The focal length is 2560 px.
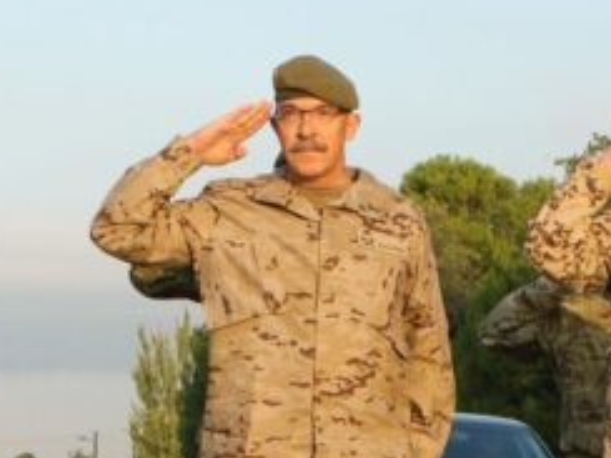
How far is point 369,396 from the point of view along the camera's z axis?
7.22 meters

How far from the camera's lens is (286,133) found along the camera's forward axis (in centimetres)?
736

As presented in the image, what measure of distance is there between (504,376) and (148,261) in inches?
1676

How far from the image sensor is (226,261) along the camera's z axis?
23.9 feet

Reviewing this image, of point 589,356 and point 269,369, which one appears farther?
point 589,356

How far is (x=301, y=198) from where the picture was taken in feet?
24.0

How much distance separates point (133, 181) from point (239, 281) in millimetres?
419

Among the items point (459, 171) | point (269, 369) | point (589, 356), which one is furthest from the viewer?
point (459, 171)

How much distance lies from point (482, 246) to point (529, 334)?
57.5 m

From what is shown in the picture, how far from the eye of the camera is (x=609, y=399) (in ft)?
24.9

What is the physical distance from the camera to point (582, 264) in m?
7.50

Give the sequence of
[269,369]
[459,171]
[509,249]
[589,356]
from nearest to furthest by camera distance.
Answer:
[269,369] < [589,356] < [509,249] < [459,171]

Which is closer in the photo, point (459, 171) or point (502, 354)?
point (502, 354)

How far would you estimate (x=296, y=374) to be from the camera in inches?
281

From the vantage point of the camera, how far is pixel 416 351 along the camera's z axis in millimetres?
7470

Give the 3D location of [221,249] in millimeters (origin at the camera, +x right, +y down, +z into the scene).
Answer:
(-239, 57, 7301)

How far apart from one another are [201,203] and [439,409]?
908 mm

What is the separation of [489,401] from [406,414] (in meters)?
43.2

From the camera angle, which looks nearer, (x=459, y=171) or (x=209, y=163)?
(x=209, y=163)

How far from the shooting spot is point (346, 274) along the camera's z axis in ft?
23.7

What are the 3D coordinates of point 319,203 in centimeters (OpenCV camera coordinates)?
(4, -7, 734)

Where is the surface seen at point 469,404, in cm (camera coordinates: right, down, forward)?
(327, 350, 5128)

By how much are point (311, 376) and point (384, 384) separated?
0.26m
